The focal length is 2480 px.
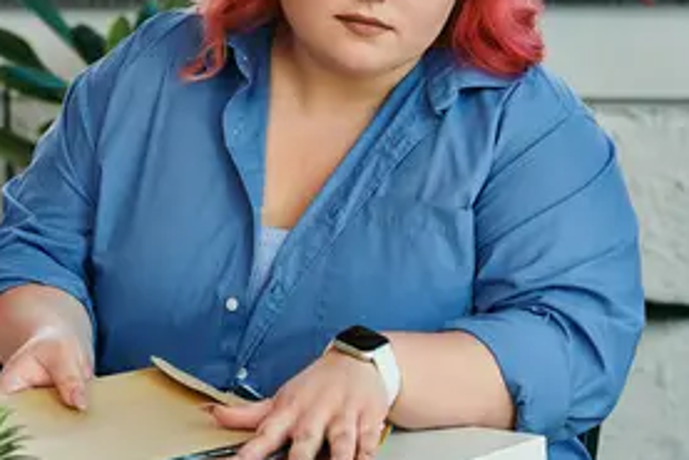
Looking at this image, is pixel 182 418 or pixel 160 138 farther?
pixel 160 138

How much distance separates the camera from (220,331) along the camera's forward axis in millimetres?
2310

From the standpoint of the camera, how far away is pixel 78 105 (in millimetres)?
2467

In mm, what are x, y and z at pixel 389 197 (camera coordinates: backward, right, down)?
(-2282, 41, -30)

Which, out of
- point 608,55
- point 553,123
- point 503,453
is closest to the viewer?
point 503,453

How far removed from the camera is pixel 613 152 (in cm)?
230

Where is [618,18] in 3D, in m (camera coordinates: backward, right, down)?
(-3.86, 0.42, -0.33)

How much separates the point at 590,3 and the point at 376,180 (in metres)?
1.65

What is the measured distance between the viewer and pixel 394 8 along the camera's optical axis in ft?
7.41

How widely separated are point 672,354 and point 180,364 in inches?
68.0

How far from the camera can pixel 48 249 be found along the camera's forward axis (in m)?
2.40

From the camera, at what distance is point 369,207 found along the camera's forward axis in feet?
7.49

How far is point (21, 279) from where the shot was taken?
2.36 metres

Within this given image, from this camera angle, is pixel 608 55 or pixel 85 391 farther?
pixel 608 55

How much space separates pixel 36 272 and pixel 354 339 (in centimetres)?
46

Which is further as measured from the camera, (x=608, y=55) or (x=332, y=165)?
(x=608, y=55)

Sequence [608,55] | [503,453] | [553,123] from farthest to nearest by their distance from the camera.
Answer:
[608,55] > [553,123] > [503,453]

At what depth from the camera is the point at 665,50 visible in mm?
3845

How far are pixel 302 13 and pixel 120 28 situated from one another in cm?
159

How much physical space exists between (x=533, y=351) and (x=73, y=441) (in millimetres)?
434

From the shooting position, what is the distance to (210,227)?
235 cm

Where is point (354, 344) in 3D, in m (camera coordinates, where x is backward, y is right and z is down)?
(-2.01, 0.01, 0.09)

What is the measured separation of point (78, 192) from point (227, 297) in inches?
8.8
